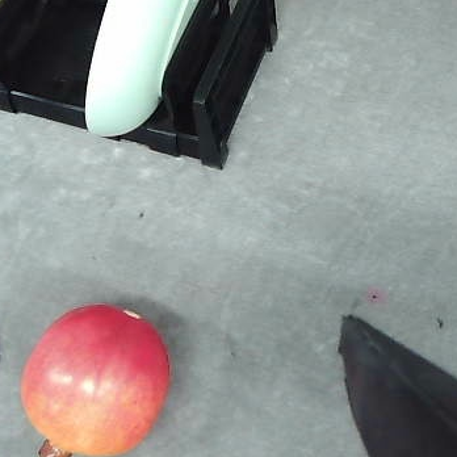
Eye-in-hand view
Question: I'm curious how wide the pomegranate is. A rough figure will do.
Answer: Somewhere near 3 inches.

